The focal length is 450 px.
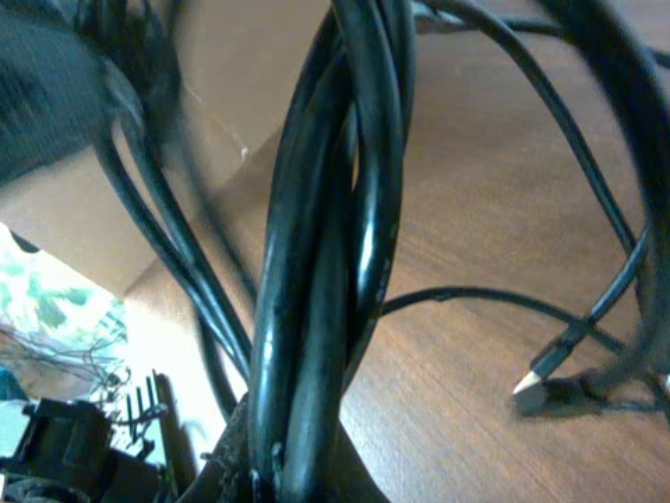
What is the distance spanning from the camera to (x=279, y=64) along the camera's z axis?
886 mm

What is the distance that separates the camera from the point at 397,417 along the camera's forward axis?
36.9cm

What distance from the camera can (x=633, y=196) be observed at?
1.214ft

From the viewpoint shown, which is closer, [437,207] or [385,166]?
[385,166]

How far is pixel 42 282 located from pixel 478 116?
2358 mm

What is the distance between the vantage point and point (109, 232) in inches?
33.06

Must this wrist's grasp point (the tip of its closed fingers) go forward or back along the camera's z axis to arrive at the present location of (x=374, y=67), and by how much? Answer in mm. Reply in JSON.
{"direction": "back", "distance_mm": 28}

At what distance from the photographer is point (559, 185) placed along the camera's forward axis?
419 mm

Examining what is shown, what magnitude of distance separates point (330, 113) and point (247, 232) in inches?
26.53

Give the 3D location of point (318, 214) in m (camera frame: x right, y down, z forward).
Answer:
(-0.002, -0.005, 0.066)

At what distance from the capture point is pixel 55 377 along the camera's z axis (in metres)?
2.136

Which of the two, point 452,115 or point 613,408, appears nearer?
point 613,408

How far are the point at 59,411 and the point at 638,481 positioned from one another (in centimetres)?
42.1

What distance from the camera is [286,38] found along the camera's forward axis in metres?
0.872

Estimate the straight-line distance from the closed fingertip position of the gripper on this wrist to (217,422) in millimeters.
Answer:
440

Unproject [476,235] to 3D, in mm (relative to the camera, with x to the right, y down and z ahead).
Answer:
(132, -15, 439)

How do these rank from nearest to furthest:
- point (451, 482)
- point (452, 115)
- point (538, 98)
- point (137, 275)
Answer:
1. point (451, 482)
2. point (538, 98)
3. point (452, 115)
4. point (137, 275)

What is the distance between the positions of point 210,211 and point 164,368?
0.355 metres

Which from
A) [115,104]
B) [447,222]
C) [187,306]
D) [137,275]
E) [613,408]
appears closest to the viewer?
[115,104]

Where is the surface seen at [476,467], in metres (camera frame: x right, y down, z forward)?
(0.094, 0.144, 0.312)

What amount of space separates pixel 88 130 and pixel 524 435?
31.4cm

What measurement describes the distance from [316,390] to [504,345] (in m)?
0.323

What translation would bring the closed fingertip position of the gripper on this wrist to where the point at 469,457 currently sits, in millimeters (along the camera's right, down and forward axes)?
(100, 106, 224)

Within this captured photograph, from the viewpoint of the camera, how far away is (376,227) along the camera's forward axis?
68 mm

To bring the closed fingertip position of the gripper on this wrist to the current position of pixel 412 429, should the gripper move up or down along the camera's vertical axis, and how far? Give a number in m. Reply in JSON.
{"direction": "down", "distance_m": 0.102}

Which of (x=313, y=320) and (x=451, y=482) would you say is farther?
(x=451, y=482)

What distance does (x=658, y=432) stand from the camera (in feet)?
0.884
